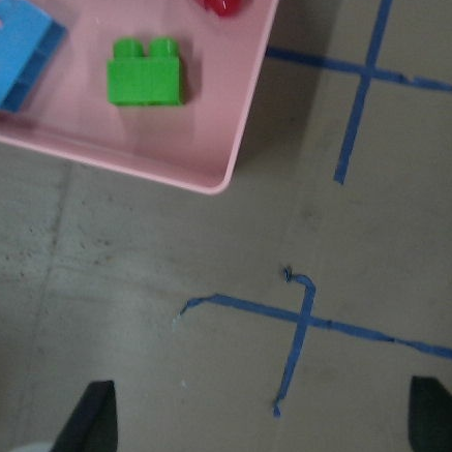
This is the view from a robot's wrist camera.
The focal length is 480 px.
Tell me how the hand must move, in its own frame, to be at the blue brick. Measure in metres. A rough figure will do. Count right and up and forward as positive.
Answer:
-0.19, +0.17, +0.28
